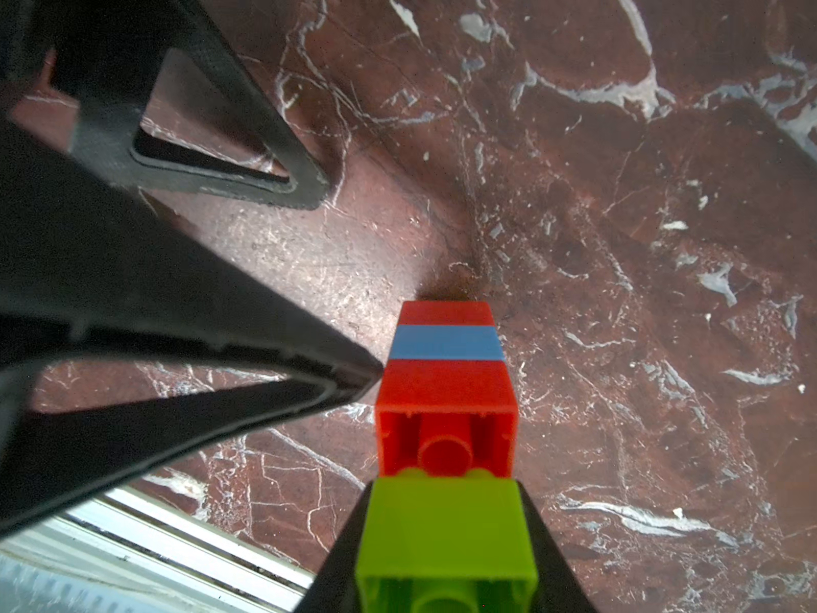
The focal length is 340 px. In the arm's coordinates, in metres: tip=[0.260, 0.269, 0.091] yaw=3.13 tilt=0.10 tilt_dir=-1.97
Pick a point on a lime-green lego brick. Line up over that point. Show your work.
Lime-green lego brick: pixel (445, 554)
Where the gripper would land: (438, 336)
Gap right in the picture ≈ -0.001 m
Gap up in the picture ≈ 0.019 m (measured in the arm's xy plane; from this camera angle, the point appears below the landing spot)
Picture right, in the arm's axes = (cos(yaw), sin(yaw)) = (cos(3.13), sin(3.13)) = (-1.000, 0.012)
Picture up, in the arm's axes = (-sin(yaw), cos(yaw)) = (-0.012, -1.000)
Move = gap right · picture right + gap up · picture up = -0.001 · (-1.000, 0.012) + 0.019 · (-0.012, -1.000) = (0.001, -0.019) m
Goal = tip + move = (0.260, 0.269) + (0.001, -0.019) = (0.261, 0.250) m
Distance to move = √(0.001² + (-0.019)²) = 0.019 m
Lined up already (within 0.02 m)? 0.019 < 0.02, so yes
